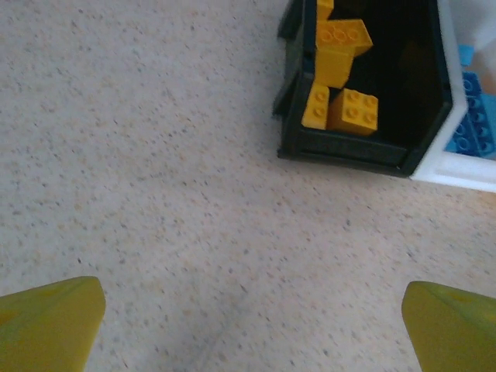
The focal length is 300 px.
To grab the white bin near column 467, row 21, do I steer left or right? right
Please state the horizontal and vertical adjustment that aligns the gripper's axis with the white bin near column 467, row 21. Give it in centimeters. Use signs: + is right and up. [21.8, 8.4]
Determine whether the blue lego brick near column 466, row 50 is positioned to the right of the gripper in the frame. Yes.
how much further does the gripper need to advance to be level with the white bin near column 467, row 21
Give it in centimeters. 28.5
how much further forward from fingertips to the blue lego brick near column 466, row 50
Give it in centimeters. 27.6
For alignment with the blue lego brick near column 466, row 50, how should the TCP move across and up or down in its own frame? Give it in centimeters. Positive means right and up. [22.0, 5.7]
